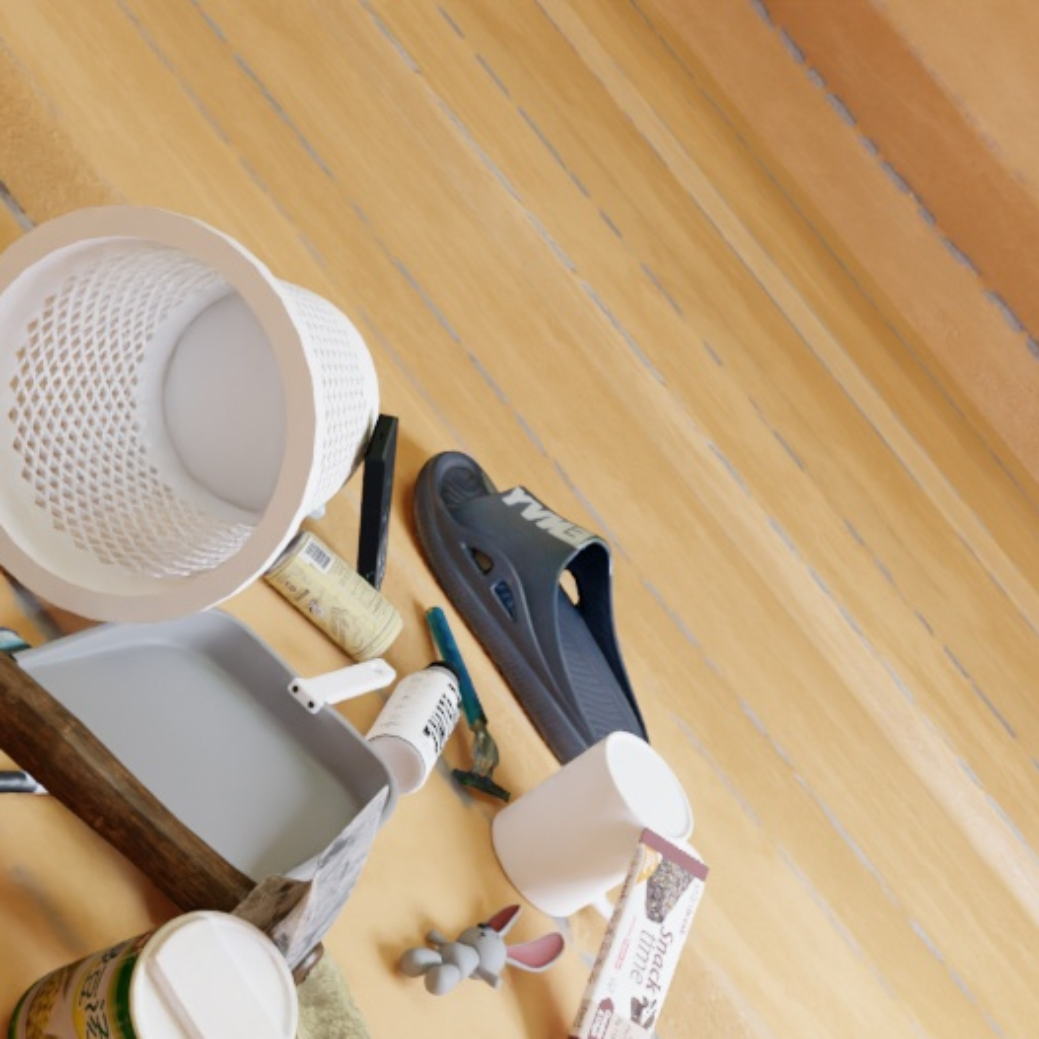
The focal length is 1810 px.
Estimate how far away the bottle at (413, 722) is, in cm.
104.1
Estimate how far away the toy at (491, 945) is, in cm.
96.0
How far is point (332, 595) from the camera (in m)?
1.037
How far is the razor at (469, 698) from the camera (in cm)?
111.3
